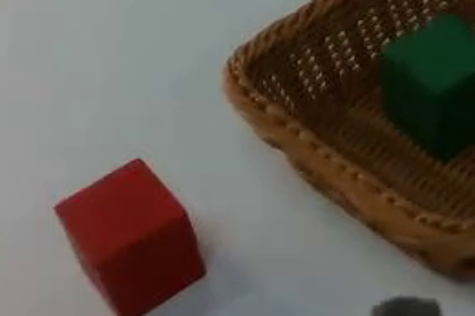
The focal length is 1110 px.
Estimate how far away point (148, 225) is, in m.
0.528
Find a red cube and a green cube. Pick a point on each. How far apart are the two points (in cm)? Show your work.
Red cube: at (132, 238), depth ≈ 52.3 cm
Green cube: at (444, 73), depth ≈ 56.3 cm
Offset across the image ≈ 16.9 cm
Depth offset = 56.3 − 52.3 = 4.0 cm
Total distance = √(offset across the image² + depth offset²) = √(16.9² + 4.0²) = 17.4 cm
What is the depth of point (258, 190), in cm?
60.3
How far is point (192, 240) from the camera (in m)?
0.544
